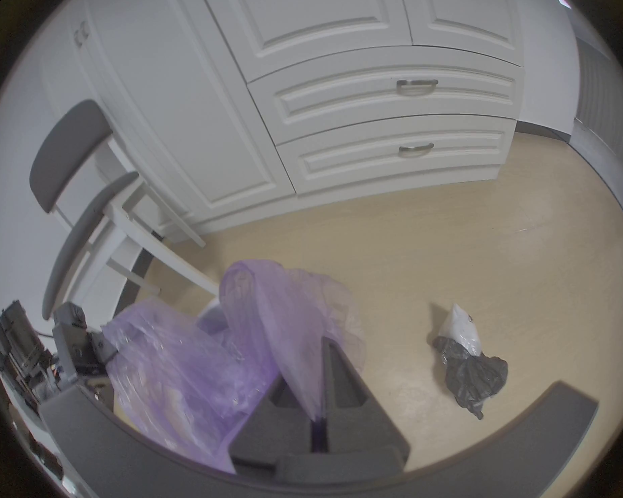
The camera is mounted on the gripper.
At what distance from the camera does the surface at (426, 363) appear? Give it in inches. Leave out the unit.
10.8
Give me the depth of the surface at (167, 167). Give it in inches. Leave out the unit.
18.1
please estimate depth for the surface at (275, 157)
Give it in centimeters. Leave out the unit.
47.2
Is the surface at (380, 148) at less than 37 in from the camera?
yes
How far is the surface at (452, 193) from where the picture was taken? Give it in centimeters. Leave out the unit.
48.6
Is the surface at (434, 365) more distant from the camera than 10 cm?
yes
